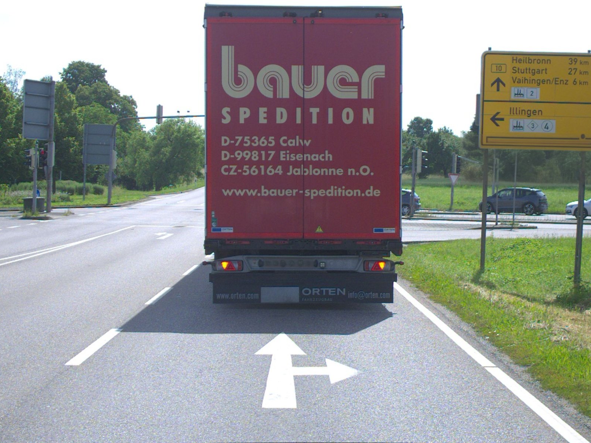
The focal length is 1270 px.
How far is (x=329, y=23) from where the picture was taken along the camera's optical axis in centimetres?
1610

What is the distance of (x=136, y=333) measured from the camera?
1365cm

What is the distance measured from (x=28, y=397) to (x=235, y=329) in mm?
5140

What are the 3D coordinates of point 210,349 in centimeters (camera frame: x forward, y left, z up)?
(1231, 82, -124)

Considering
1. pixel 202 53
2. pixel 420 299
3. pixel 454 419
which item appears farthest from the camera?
pixel 420 299

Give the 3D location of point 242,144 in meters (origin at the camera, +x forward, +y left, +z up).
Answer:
(16.06, 0.67, 0.97)

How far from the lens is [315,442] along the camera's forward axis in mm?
7821

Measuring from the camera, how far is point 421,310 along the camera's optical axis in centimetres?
1667

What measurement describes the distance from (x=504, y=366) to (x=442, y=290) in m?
8.32

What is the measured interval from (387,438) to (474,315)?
27.0 feet

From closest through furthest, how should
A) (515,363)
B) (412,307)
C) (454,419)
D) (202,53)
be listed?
(454,419)
(515,363)
(202,53)
(412,307)

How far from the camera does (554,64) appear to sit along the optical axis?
81.6 ft

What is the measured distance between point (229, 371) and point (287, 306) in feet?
18.7

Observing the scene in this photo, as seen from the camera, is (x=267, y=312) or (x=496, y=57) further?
(x=496, y=57)

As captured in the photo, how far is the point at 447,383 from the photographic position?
33.9 feet

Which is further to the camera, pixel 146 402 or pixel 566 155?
pixel 566 155

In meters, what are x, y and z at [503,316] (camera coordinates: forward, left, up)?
(15.20, -2.50, -1.13)

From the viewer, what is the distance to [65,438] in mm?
7873

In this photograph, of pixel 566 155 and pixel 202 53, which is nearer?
pixel 202 53

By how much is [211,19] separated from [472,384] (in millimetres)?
7201

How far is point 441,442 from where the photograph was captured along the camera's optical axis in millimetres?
7962

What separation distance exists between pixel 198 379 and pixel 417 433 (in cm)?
269

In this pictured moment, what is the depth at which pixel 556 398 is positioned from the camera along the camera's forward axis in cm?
975
